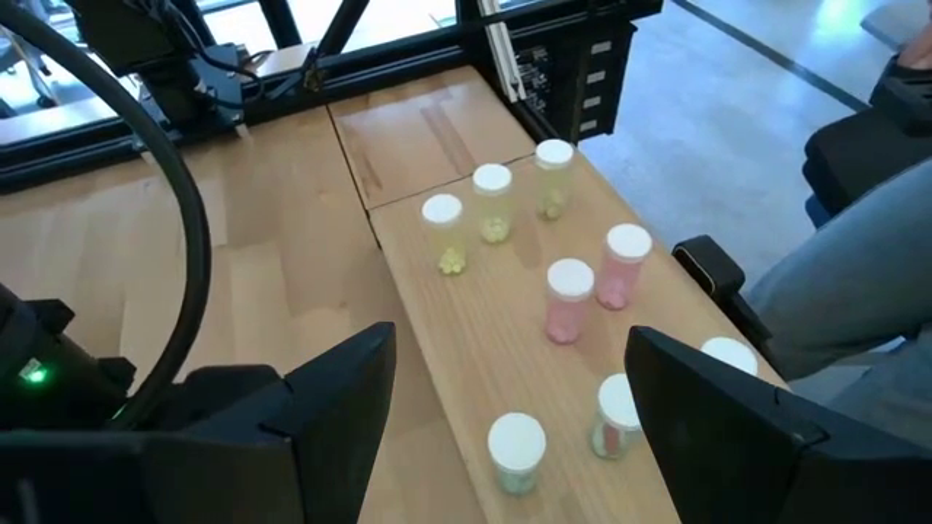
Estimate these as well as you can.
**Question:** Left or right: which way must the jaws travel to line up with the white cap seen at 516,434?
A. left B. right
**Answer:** B

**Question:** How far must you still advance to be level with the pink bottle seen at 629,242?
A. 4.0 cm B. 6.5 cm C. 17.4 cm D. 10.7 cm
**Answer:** C

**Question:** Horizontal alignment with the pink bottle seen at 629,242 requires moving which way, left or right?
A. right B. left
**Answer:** A

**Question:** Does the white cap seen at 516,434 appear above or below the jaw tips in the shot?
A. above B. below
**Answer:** B

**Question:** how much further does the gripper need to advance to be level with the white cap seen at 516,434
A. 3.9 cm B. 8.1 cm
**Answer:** B

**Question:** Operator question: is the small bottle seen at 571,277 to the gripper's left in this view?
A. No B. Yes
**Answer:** A

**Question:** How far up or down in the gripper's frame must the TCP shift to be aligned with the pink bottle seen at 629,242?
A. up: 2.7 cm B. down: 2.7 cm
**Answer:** B

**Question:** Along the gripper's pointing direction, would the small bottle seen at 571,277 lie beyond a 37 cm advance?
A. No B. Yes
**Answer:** A

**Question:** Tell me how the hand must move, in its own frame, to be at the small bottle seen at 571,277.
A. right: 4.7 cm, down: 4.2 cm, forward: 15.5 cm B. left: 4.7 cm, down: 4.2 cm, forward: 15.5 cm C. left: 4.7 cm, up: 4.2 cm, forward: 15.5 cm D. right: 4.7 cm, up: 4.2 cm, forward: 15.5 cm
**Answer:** A

